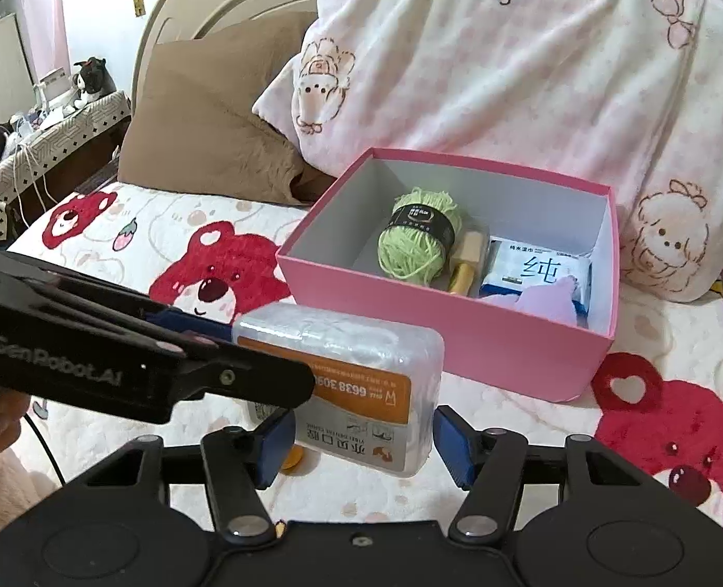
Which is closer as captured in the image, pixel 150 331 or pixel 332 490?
pixel 150 331

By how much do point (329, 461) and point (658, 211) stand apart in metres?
0.413

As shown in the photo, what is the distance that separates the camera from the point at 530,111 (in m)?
0.368

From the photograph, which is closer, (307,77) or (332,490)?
(332,490)

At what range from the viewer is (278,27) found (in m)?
0.519

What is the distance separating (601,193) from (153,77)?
900 mm

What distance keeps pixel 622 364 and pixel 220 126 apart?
661 millimetres

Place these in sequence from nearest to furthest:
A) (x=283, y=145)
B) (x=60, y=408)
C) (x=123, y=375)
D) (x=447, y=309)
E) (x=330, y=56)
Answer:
1. (x=123, y=375)
2. (x=447, y=309)
3. (x=60, y=408)
4. (x=330, y=56)
5. (x=283, y=145)

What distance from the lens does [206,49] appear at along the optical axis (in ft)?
2.009

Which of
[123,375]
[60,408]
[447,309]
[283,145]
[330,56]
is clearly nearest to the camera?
[123,375]

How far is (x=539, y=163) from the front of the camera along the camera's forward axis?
1.284 feet

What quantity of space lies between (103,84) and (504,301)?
5.521ft

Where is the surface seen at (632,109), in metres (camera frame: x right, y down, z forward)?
(0.272, -0.196, 0.292)

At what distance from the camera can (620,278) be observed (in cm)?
38.1

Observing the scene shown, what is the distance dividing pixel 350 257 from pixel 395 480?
261mm

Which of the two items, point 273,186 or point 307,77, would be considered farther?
point 273,186

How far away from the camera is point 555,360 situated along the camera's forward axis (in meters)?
0.264

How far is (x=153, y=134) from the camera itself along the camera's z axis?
2.251 feet

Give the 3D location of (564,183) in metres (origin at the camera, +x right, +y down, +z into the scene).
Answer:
(0.210, -0.119, 0.356)

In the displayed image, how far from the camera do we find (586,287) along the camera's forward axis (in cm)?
35.8

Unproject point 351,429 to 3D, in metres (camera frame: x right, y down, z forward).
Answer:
(-0.004, 0.049, 0.134)

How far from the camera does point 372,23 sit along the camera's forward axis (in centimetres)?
39.4

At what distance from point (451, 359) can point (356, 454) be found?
208mm
